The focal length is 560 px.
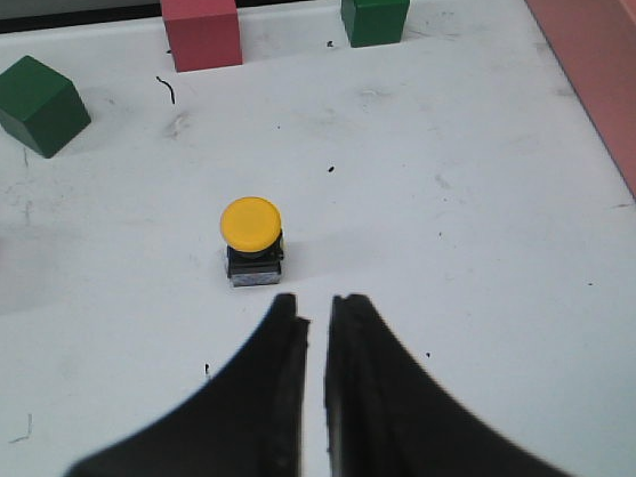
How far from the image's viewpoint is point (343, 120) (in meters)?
0.477

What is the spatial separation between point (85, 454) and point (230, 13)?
1.088 ft

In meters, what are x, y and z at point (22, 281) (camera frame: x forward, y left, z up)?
(0.400, 0.206, -0.029)

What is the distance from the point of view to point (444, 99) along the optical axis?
0.492 metres

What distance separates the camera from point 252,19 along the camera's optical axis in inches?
20.55

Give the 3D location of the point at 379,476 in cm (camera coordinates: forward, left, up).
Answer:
(6.7, -0.7, -2.7)

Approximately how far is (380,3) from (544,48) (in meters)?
0.171

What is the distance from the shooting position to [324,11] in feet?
1.740

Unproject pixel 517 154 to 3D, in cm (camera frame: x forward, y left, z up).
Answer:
(47.0, -16.9, 7.1)

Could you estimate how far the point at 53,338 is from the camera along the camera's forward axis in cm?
38.4

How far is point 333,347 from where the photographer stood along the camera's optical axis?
0.360ft

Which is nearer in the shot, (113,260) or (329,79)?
(113,260)

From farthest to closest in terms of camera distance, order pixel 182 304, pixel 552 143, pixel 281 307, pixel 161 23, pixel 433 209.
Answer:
1. pixel 161 23
2. pixel 552 143
3. pixel 433 209
4. pixel 182 304
5. pixel 281 307

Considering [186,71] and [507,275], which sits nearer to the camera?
[507,275]

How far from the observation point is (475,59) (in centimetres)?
51.4

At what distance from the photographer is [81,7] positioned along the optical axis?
505 mm

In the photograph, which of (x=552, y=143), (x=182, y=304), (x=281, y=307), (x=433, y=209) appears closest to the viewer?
(x=281, y=307)

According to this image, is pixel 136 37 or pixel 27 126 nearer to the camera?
pixel 27 126

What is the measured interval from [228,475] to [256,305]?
34.8 cm

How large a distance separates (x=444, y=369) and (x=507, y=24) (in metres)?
0.347

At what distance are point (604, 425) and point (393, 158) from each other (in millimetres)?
244

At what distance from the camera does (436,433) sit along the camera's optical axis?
0.069 meters

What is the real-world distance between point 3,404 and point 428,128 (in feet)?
1.219
